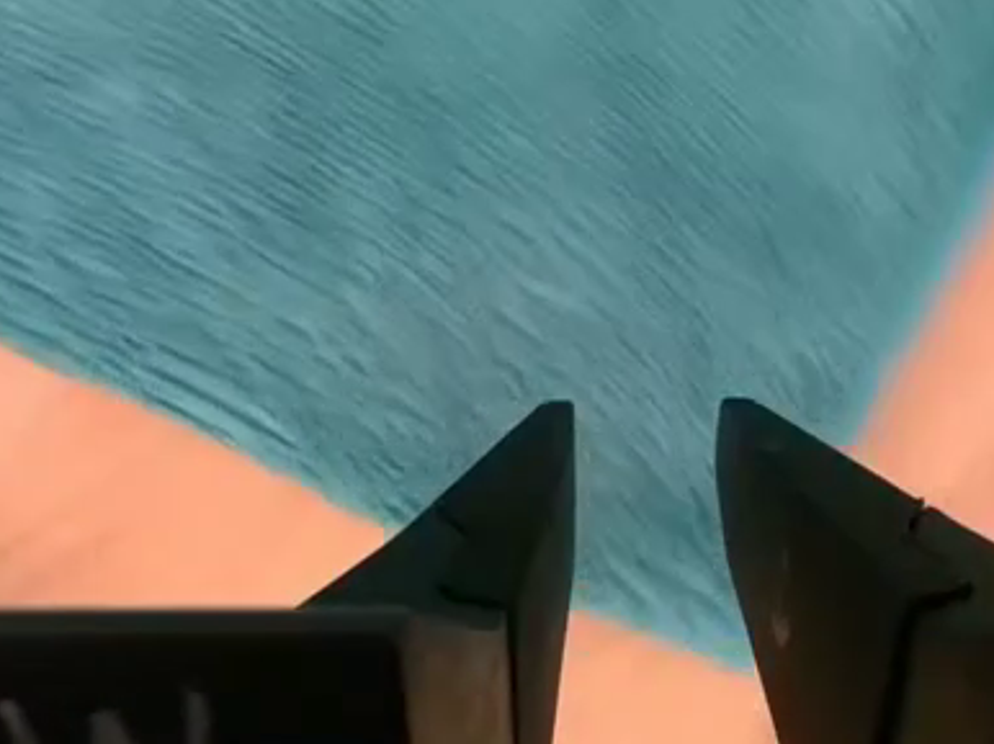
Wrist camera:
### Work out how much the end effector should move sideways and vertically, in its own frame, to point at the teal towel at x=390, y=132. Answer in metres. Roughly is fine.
To line the gripper up with the teal towel at x=390, y=132 in its own frame, it should move 0.04 metres left and 0.03 metres up.

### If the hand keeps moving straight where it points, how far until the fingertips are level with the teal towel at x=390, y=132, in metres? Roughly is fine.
Measured along the approach axis, the fingertips are short of the teal towel at x=390, y=132 by 0.05 metres.

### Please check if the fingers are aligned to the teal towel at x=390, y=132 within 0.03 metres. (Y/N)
N.

